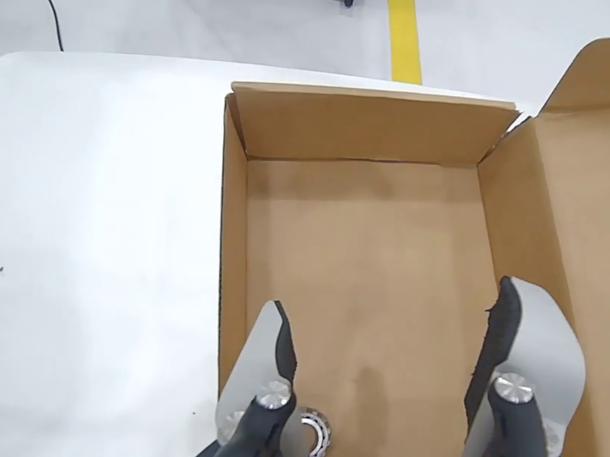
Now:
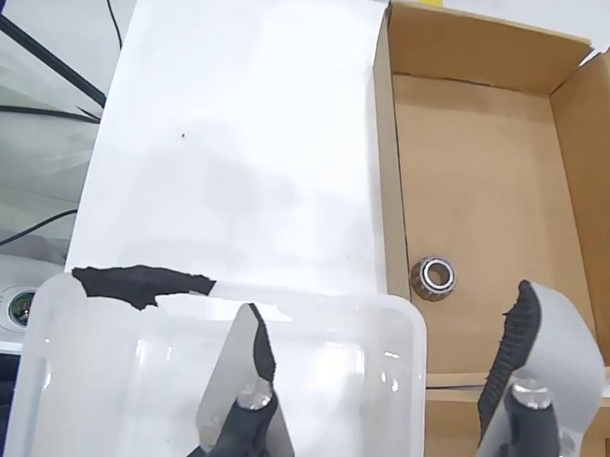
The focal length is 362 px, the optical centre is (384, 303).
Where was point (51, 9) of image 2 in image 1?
[3, 54]
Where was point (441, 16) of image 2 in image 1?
[301, 96]
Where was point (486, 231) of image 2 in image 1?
[380, 361]
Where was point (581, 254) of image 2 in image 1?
hidden
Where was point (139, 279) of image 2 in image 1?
out of view
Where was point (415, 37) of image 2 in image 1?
[278, 119]
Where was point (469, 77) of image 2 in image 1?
[367, 154]
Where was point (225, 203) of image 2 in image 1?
[42, 353]
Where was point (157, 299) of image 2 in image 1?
out of view
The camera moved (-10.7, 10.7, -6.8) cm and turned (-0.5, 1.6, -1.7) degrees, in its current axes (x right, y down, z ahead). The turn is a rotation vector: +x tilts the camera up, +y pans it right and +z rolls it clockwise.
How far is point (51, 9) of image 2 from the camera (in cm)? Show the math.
Same point in image 1: (3, 54)
Lens distortion: too large to triangulate
Depth ≈ 89.3 cm
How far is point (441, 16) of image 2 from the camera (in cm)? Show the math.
Same point in image 1: (301, 96)
Lens distortion: too large to triangulate
Depth ≈ 30.2 cm
